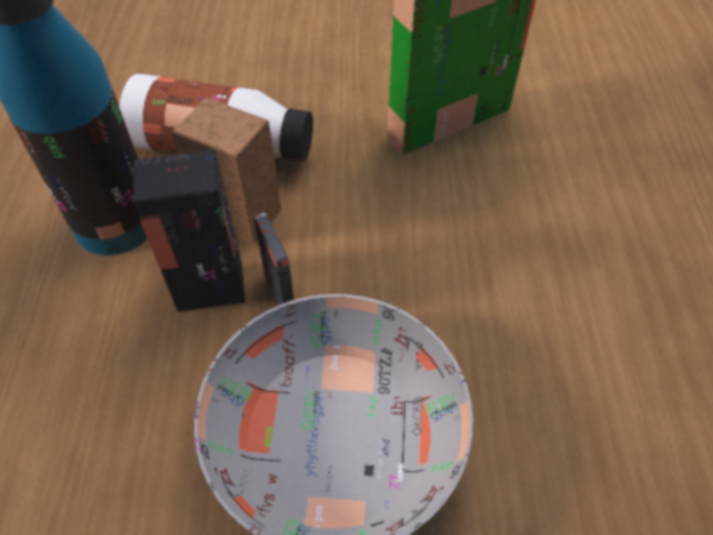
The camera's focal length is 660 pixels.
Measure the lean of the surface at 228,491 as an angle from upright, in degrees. approx. 31°
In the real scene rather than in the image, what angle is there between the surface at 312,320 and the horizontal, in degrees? approx. 55°
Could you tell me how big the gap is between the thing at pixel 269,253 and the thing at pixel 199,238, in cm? approx. 1 centimetre
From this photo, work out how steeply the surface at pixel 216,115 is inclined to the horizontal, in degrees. approx. 0°
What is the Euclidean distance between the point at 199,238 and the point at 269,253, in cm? approx. 3 centimetres
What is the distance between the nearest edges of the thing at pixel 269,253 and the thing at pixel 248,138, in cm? approx. 2 centimetres
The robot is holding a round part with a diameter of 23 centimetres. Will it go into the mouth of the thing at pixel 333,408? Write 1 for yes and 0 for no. 0
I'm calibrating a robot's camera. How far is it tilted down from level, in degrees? approx. 54°
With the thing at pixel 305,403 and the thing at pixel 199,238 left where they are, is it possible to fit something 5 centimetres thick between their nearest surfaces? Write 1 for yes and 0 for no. 0
